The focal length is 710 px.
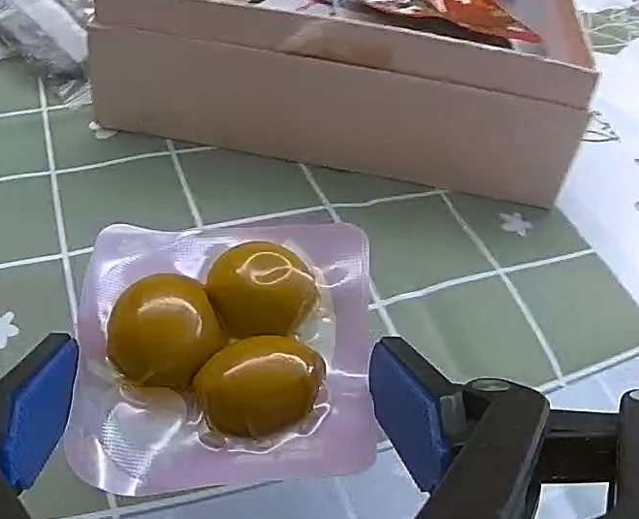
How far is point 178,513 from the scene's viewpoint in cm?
19.8

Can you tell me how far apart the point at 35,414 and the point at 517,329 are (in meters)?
0.19

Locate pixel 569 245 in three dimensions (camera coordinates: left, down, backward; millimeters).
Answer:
(-103, -4, -284)

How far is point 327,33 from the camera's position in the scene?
0.26m

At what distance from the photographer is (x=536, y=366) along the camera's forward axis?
0.24 metres

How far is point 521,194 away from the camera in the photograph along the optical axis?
295 mm

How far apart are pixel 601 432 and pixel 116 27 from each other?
0.24 m

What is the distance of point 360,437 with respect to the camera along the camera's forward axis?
0.443ft

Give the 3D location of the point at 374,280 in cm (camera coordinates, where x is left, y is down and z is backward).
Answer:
(-2.0, 0.8, -26.0)

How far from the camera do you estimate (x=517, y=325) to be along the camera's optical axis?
0.25 meters

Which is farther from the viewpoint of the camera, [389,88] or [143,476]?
[389,88]

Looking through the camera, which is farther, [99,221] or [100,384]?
[99,221]

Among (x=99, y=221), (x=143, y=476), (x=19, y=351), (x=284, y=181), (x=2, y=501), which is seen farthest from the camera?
(x=284, y=181)

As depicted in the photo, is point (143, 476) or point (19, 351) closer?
point (143, 476)

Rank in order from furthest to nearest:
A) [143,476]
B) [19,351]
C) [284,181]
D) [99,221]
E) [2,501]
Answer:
[284,181] > [99,221] > [19,351] > [143,476] > [2,501]

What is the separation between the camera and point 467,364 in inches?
9.49

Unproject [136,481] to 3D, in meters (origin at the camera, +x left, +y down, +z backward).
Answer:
(0.033, 0.041, -0.126)

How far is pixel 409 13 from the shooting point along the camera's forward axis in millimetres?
310

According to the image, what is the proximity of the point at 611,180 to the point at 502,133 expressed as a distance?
7.8 centimetres

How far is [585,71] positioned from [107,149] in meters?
0.20

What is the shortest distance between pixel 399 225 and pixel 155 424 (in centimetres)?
16.7

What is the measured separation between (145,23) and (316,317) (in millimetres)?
163

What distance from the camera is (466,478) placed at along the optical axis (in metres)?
0.07
